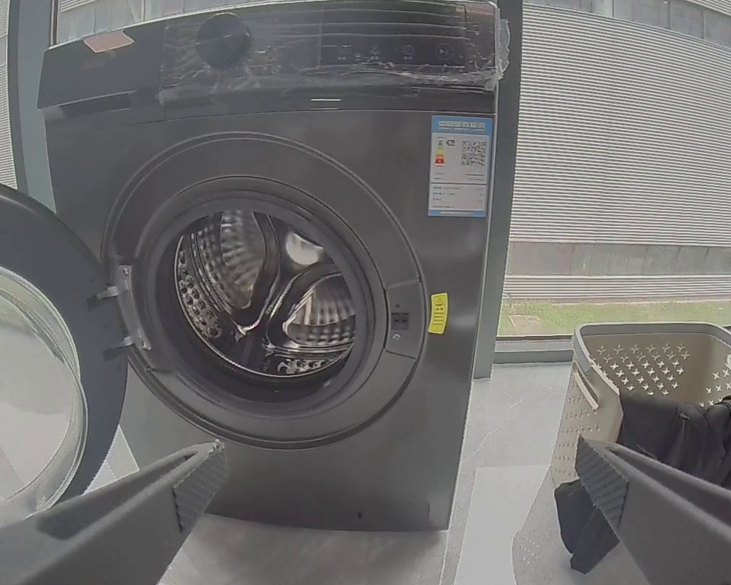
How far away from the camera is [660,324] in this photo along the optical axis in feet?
2.118

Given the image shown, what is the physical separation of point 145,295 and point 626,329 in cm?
84.8

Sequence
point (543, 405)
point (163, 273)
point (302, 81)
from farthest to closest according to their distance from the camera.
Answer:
point (543, 405), point (163, 273), point (302, 81)

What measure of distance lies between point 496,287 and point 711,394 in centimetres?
58.7

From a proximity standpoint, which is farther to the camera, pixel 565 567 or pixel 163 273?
pixel 565 567

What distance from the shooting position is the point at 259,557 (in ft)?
1.991

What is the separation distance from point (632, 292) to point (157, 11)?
1.788 metres

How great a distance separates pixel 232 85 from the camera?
13.99 inches

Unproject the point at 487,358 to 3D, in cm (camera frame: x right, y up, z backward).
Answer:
(35.7, -19.9, -107.2)

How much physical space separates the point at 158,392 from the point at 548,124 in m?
1.115

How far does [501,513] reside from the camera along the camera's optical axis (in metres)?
0.674

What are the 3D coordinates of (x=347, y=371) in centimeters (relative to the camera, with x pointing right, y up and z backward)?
(-2.4, -10.5, -50.1)

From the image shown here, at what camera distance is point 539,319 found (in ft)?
3.837

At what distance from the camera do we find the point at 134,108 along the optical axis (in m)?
0.375

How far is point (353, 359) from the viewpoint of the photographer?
49.3 cm

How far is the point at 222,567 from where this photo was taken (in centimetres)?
58.2

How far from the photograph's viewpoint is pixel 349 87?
351 mm

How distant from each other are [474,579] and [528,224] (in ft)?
2.985

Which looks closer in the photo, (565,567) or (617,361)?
(565,567)

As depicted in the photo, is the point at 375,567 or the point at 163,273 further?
the point at 375,567

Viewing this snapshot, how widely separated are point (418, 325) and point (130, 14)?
126.6 cm

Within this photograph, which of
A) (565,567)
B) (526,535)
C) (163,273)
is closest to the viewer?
(163,273)

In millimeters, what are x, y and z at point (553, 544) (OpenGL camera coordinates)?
(344, -485, -592)
